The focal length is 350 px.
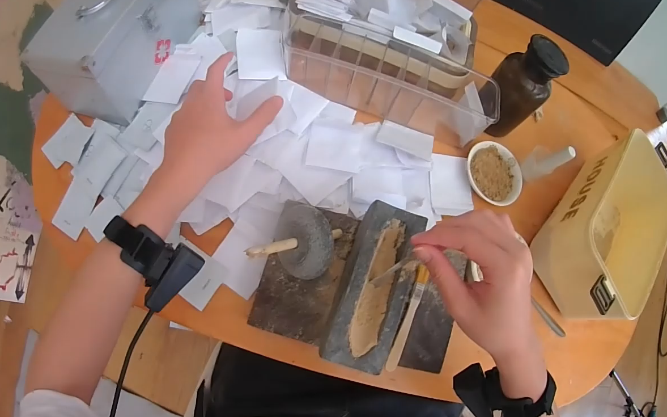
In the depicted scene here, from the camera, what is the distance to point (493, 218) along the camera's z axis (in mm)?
247

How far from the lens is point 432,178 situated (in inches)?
17.73

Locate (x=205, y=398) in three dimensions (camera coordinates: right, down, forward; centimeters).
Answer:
(-20.0, 30.7, 47.6)

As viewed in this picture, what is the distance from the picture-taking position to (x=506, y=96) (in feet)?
1.335

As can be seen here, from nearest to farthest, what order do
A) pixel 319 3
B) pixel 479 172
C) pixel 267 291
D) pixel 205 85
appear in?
1. pixel 205 85
2. pixel 267 291
3. pixel 319 3
4. pixel 479 172

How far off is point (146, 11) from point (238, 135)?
0.760 ft

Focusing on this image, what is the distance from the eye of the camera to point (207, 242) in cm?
39.8

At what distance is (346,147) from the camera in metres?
0.426

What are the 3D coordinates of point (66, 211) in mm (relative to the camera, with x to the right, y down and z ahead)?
(-364, 0, 378)

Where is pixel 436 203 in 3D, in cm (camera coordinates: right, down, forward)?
(13.4, -0.7, 44.2)

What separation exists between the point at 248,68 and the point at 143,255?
11.26 inches

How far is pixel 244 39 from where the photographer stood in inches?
17.15

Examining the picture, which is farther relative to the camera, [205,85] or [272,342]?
[272,342]

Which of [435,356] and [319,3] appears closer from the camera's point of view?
[435,356]

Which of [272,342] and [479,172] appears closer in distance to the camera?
[272,342]

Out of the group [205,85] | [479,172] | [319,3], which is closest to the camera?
[205,85]

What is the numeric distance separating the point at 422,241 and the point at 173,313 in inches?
11.59

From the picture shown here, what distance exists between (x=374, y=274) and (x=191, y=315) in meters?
0.216

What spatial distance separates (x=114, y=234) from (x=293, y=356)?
9.51 inches

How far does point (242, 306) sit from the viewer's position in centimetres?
38.2

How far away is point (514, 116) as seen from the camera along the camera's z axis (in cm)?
43.2

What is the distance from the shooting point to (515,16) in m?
0.914

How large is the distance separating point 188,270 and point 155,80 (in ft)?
0.956
